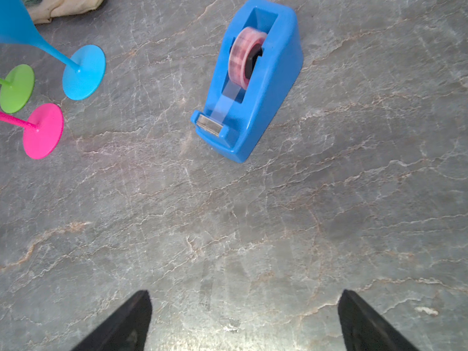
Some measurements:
<question>After a 60 mm push forward along its pointing axis, is the end effector still shy of the blue tape dispenser? (Y/N)</question>
<answer>Y</answer>
<question>To center the blue tape dispenser on the gripper's axis, what sideways and vertical motion is required?</question>
<answer>Right 11 mm and up 91 mm</answer>
